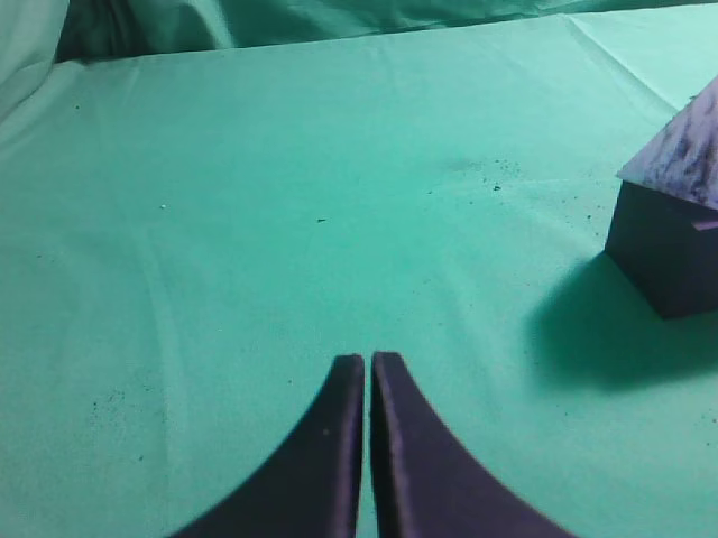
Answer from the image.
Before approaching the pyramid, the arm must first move 15.6 cm to the right and 1.2 cm up.
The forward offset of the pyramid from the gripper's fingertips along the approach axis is 17.7 cm.
